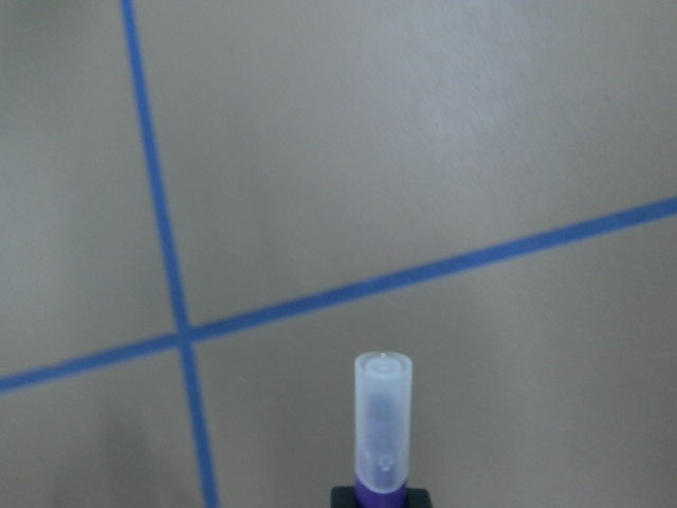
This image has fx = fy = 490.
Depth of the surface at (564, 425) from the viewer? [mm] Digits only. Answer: 262
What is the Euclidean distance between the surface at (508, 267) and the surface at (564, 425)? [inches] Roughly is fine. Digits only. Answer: 4
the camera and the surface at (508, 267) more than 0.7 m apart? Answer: nope
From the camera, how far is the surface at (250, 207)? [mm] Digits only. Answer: 318
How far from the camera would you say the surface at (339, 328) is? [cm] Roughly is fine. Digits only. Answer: 29
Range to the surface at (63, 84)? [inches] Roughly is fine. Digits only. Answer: 14
